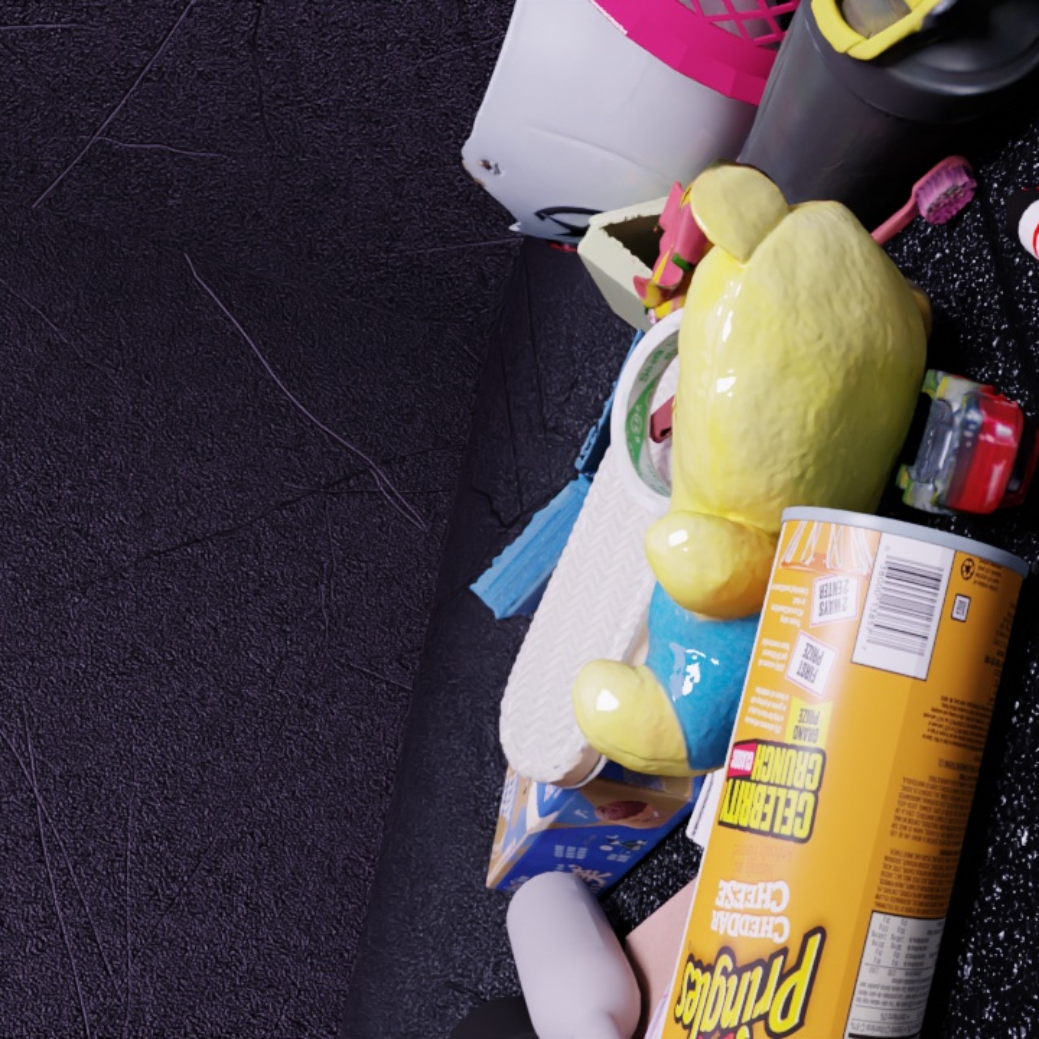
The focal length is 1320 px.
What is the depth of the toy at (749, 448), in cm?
47.9
